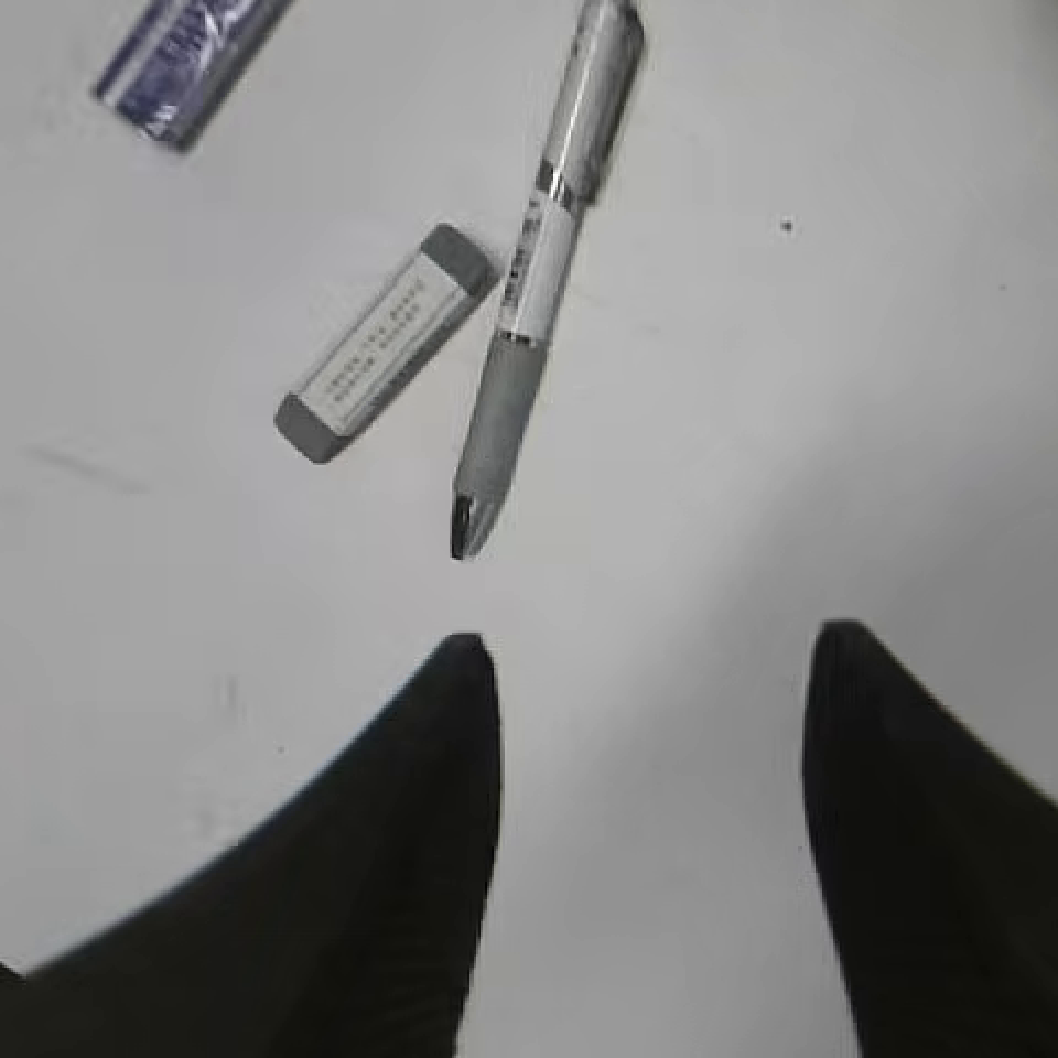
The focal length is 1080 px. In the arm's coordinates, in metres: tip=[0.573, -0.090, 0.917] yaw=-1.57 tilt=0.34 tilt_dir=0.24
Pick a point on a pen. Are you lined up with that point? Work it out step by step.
Pen: at (609, 34)
Where the gripper would land: (692, 539)
Offset right in the picture ≈ -0.021 m
Offset up in the picture ≈ 0.119 m
Picture right, in the arm's axes = (cos(yaw), sin(yaw)) = (cos(-1.57), sin(-1.57)) = (0.001, -1.000)
Picture up, in the arm's axes = (-sin(yaw), cos(yaw)) = (1.000, 0.001)
Move = offset right × picture right + offset up × picture up = -0.021 × (0.001, -1.000) + 0.119 × (1.000, 0.001) = (0.119, 0.021) m
Target = tip + move = (0.573, -0.090) + (0.119, 0.021) = (0.692, -0.069) m
Distance to move = √(0.119² + 0.021²) = 0.121 m
Lined up (within 0.02 m)? 0.121 ≥ 0.02, so no
